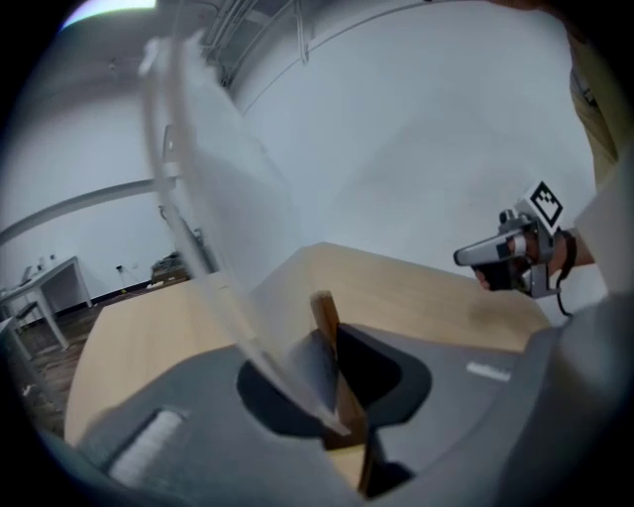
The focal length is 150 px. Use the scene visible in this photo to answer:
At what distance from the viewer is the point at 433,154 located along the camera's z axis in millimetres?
412

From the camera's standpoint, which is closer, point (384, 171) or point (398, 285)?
point (398, 285)

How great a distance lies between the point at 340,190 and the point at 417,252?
45.9 centimetres

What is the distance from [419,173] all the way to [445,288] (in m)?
0.414

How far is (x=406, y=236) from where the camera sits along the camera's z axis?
22.01 inches

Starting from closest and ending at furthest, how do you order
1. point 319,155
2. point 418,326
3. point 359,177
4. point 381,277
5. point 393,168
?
point 418,326 → point 381,277 → point 393,168 → point 359,177 → point 319,155

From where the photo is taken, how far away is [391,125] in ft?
1.540

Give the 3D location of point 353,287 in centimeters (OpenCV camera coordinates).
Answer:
(8.3, 10.1, 40.2)

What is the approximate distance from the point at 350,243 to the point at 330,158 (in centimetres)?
45.3

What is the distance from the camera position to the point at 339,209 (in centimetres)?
75.0

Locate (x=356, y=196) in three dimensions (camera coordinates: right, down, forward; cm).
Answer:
(15.4, -25.6, 66.8)

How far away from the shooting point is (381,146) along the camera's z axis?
52.6cm

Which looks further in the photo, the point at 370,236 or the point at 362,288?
the point at 370,236

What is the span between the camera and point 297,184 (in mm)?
910

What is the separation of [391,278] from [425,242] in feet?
0.746

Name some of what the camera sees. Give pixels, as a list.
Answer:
- clear plastic sheet (204, 207)

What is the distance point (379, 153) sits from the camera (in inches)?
21.37

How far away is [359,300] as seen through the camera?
13.67 inches
